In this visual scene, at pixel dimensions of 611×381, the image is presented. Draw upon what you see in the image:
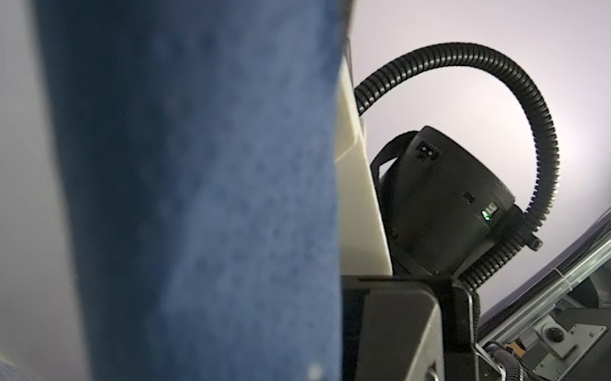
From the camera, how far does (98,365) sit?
5.5cm

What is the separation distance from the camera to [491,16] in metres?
0.643

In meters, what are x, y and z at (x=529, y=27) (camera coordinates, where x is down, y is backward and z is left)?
(-0.211, -0.664, -0.306)

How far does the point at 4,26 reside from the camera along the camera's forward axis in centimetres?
49.7

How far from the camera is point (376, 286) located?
0.507ft

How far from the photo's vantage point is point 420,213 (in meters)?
0.231

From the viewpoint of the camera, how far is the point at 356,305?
150 mm

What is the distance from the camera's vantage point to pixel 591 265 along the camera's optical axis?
0.801 meters

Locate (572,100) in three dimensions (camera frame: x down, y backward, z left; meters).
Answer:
(-0.125, -0.720, -0.391)

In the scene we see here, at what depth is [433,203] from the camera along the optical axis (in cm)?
23.0

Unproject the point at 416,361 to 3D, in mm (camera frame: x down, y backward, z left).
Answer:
(42, -127, -29)

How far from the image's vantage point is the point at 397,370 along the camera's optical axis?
4.84 inches
